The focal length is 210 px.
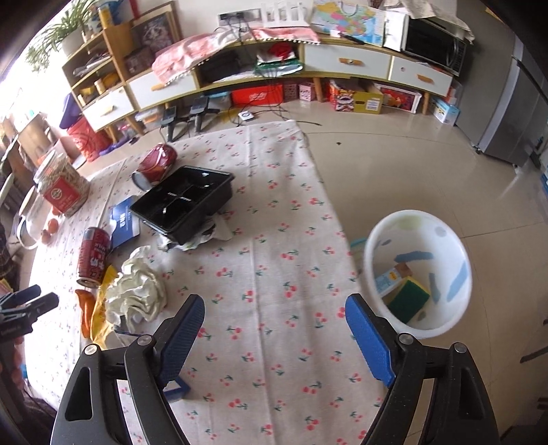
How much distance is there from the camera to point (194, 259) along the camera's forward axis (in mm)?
253

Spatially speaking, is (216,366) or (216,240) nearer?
(216,366)

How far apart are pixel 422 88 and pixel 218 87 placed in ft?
3.95

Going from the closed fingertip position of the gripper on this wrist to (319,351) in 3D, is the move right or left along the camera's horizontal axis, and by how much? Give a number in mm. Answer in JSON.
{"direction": "right", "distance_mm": 45}

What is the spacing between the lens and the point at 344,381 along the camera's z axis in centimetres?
17.7

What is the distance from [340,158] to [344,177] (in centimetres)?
10.5

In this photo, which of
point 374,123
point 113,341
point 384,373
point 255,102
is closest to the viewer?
point 384,373

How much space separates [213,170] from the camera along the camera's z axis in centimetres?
27.0

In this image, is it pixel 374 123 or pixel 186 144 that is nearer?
pixel 186 144

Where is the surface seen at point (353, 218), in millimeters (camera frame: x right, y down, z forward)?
(247, -71, 636)

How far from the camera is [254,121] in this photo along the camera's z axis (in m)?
0.93

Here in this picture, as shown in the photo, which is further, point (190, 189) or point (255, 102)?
point (255, 102)

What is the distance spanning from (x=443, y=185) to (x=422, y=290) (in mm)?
687

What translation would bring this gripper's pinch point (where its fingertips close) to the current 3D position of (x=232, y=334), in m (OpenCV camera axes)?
(-0.047, 0.064, 0.077)

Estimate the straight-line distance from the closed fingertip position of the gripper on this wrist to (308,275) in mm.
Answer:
113

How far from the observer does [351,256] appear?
0.802 ft

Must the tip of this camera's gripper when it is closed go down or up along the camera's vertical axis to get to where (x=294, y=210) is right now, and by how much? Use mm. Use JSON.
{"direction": "up", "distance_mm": 78}

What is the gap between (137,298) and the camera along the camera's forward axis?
19.3 cm

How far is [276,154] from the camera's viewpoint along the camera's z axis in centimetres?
32.9

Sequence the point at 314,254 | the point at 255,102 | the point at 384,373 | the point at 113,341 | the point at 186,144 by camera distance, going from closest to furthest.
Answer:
the point at 384,373
the point at 113,341
the point at 314,254
the point at 186,144
the point at 255,102

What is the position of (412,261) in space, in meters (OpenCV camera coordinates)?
(0.276, 0.041, 0.360)

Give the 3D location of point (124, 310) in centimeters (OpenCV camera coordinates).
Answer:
(-17.0, 7.8, 18.5)

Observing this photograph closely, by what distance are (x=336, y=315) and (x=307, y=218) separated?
0.13 m

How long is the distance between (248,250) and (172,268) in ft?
0.34

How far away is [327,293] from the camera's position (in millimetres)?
226

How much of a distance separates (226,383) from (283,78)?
4.212ft

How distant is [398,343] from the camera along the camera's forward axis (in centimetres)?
6.7
